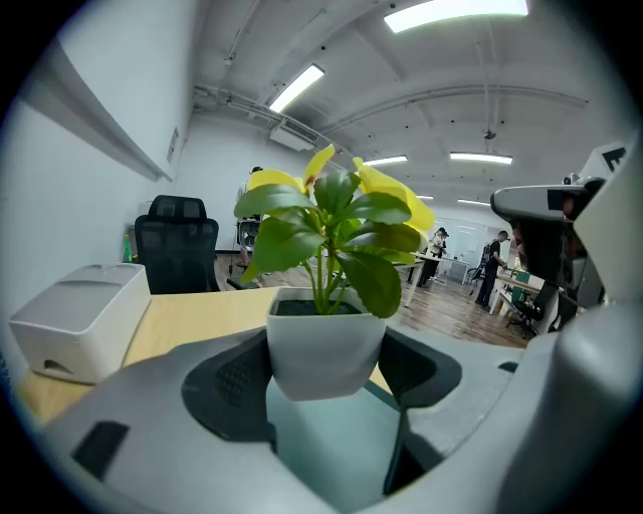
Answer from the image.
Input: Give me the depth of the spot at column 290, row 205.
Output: About 0.06 meters.
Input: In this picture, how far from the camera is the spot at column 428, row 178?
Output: Estimated at 5.10 meters.
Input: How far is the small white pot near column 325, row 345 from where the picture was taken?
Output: Maybe 0.06 meters.
